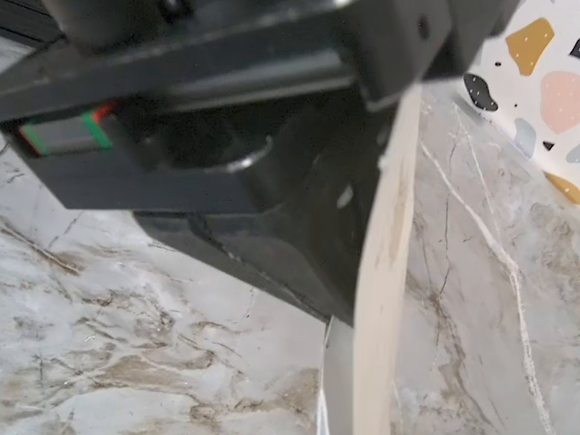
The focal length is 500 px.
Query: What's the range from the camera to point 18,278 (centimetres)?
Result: 32.9 cm
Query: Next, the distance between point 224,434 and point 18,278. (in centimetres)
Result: 15.4 cm
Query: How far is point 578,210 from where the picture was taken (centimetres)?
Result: 51.2 cm
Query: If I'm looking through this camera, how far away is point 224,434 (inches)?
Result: 12.4 in
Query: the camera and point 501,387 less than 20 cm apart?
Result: No
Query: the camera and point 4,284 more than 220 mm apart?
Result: Yes
